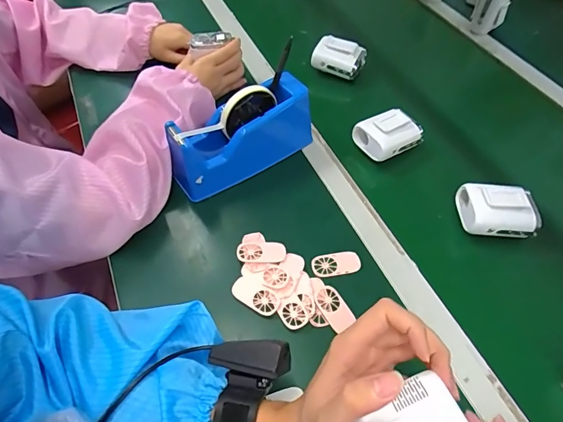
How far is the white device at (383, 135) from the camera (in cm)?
58.2
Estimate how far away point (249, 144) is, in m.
0.514
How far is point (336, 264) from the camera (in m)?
0.478
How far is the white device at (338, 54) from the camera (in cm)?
69.8
